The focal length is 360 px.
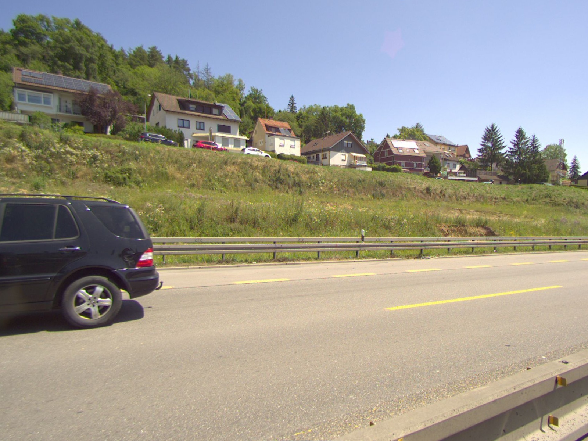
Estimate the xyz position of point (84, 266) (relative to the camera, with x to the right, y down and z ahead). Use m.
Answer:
(-1.38, 0.29, 2.44)

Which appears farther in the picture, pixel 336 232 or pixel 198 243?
pixel 336 232

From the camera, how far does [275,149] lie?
217 ft

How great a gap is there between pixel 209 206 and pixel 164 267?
42.8 feet

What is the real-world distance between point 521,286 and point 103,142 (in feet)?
114

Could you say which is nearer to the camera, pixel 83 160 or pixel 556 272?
pixel 556 272

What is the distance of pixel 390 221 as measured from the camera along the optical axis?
22.8m

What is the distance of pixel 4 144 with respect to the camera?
87.2 feet

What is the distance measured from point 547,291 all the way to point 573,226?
3331 cm

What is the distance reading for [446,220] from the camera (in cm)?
2749

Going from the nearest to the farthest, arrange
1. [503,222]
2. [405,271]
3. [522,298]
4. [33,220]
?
[33,220]
[522,298]
[405,271]
[503,222]

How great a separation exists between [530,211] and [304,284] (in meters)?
61.0

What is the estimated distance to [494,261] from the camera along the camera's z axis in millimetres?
14701

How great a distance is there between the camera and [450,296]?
7302 millimetres

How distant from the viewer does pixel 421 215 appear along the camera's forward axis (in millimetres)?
25490

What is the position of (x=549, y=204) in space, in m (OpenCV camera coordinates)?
(46.93, -2.81, 64.68)

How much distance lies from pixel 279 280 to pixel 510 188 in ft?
248

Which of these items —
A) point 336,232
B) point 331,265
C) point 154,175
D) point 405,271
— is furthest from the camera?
point 154,175

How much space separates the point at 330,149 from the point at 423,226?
5244cm

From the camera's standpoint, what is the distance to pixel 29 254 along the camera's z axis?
214 centimetres

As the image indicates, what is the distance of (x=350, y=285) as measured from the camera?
843 cm

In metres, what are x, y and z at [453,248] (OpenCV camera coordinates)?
(8.50, 1.46, 18.95)

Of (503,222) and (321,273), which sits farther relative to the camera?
(503,222)
